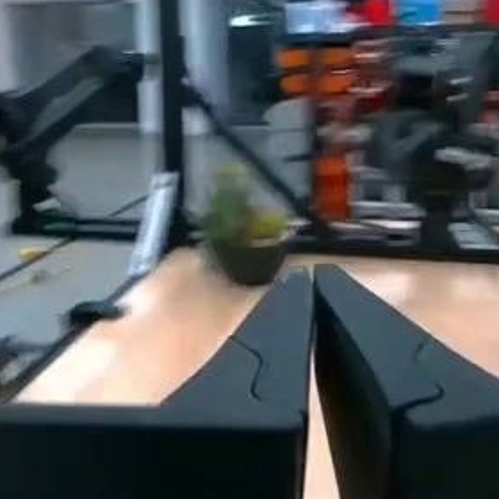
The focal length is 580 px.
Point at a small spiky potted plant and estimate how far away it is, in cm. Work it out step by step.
Pixel: (243, 229)
Edges: (214, 257), (263, 210)
Size in the image = √((263 - 214)² + (257 - 210)²) = 68 px
True size ≈ 7.6 cm
Depth = focal length · true size / size in the image = 580 · 7.6 / 68 = 64.8 cm
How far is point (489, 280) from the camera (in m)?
0.66
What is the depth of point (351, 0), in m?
2.93
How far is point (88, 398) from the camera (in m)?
0.45
